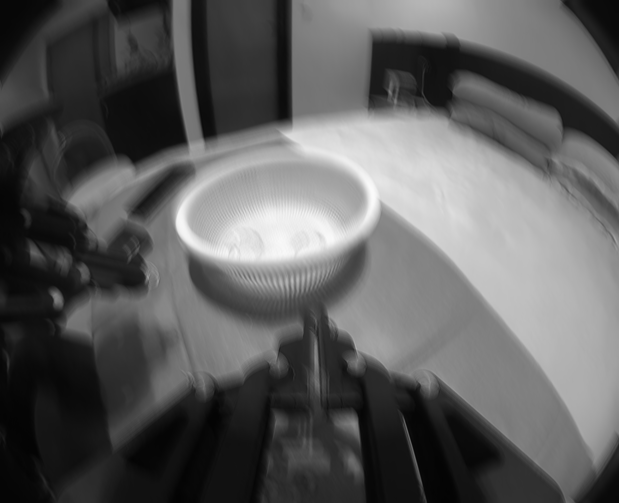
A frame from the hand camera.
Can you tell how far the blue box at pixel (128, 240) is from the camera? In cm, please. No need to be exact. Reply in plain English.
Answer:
Its depth is about 28 centimeters.
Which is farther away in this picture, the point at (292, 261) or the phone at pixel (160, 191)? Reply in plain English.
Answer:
That's the phone at pixel (160, 191).
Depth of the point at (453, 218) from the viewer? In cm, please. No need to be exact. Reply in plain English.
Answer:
Somewhere near 32 centimeters.
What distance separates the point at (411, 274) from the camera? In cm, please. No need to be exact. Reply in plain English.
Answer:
I'd estimate 25 centimeters.
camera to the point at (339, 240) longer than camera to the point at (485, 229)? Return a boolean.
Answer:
False
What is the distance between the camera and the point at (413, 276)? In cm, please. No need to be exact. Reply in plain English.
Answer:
24 centimeters or so.
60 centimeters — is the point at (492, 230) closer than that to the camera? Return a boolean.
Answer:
True
